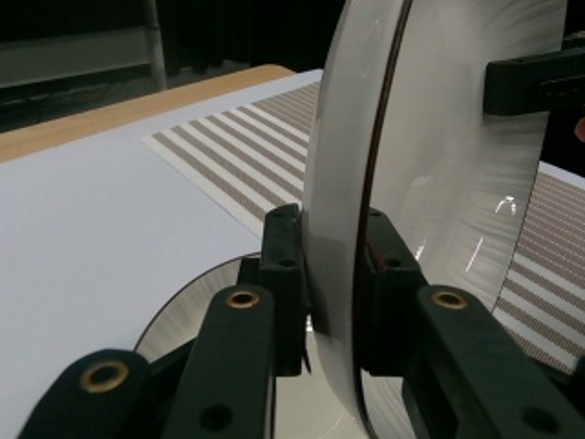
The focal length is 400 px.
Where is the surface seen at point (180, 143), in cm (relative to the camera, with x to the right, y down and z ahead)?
(-11.7, -7.9, 40.8)

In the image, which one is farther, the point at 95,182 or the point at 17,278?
the point at 95,182

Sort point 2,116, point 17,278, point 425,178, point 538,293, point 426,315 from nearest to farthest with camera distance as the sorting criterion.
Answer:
point 426,315
point 425,178
point 17,278
point 538,293
point 2,116

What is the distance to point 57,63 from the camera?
4.724ft

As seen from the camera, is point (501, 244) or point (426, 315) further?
point (501, 244)

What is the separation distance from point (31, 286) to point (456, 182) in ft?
0.88

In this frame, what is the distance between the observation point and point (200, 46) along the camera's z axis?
1.79 meters

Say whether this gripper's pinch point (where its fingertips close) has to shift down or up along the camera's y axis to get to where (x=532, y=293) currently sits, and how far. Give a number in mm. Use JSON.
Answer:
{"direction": "down", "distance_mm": 48}

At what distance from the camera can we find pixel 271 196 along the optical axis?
1.169 feet

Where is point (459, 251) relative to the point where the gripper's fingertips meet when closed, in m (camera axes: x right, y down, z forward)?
(0.079, 0.009, 0.091)

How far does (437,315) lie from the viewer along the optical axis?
0.227 feet

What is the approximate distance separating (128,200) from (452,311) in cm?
31.5

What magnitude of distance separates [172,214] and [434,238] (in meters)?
0.21

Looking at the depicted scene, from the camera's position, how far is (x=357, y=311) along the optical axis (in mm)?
76

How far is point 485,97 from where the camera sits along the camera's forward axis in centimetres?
18.7

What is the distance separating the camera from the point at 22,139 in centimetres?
40.7

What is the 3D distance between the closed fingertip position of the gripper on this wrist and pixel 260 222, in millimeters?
219

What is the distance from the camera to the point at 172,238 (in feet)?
1.00

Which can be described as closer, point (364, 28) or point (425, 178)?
point (364, 28)

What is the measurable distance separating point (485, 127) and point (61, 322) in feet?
0.87

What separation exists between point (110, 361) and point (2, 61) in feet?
5.55

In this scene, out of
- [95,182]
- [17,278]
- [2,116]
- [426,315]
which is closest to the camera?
[426,315]

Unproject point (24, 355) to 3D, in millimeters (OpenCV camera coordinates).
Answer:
(-154, 78, 222)

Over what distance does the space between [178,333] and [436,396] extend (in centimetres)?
16.7

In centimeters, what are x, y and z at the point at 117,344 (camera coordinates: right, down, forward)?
(-10.4, 7.5, 23.4)

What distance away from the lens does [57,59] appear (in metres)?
1.43

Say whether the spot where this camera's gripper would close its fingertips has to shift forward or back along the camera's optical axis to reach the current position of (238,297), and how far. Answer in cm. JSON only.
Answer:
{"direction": "back", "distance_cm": 3.9}
